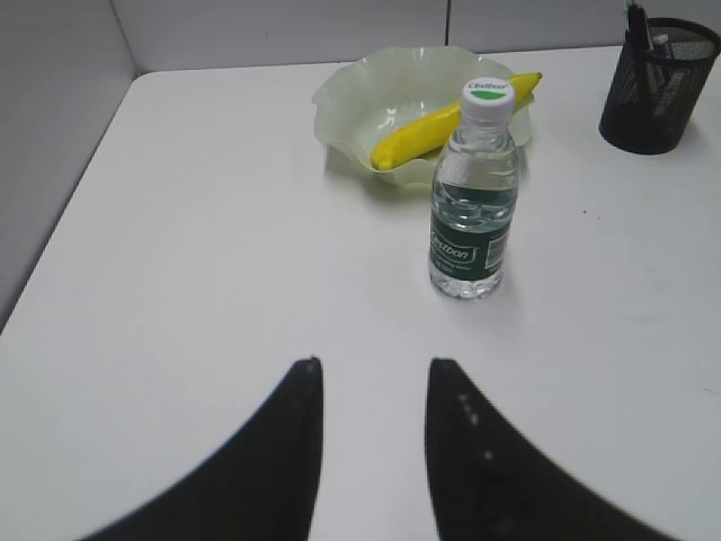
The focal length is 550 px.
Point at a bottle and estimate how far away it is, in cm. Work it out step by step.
Position in the image: (477, 169)
Endpoints: (433, 185), (517, 190)
Size in pixels = sqrt((517 - 433)^2 + (190 - 185)^2) = 84 px
Actual size: about 5.5 cm
Depth = focal length * actual size / size in pixels = 550 * 5.5 / 84 = 36.0 cm
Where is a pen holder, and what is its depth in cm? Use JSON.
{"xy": [657, 85], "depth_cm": 50.2}
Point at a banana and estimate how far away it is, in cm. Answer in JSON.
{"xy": [429, 132], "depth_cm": 53.8}
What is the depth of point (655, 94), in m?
0.51
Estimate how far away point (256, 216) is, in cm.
51.7
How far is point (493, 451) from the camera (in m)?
0.08
